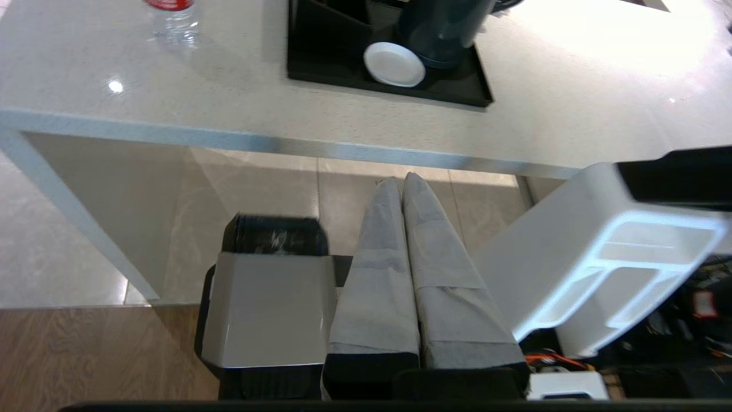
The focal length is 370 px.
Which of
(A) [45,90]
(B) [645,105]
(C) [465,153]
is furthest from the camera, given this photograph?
(B) [645,105]

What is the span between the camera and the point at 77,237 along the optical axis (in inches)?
47.81

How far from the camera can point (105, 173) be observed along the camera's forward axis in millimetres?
695

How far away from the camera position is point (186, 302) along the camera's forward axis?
121.8 centimetres

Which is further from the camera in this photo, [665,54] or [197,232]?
[197,232]

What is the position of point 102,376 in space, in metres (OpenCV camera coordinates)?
(-0.774, 0.474, 1.078)

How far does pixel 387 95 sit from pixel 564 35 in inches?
20.95

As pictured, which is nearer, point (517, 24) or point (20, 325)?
point (517, 24)

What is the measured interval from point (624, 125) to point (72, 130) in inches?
37.02

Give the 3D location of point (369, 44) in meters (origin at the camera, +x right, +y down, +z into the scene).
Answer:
(0.003, -0.296, 0.651)

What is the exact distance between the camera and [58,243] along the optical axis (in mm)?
1198

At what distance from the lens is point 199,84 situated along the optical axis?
51.5 cm

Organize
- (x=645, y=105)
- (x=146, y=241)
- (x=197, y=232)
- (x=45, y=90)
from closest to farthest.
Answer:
(x=45, y=90) < (x=645, y=105) < (x=146, y=241) < (x=197, y=232)

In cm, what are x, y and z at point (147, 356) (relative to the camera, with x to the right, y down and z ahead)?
(-67.1, 43.5, 112.8)

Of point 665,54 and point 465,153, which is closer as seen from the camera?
point 465,153

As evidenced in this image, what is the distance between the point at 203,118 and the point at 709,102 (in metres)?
1.12

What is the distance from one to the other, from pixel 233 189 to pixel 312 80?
959 millimetres

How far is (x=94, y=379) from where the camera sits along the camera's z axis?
42.09 inches

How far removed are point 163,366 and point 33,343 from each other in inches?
14.11

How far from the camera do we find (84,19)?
0.51 m

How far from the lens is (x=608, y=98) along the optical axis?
30.87 inches

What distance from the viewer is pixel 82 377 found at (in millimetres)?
1065

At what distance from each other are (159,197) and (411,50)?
0.84 m
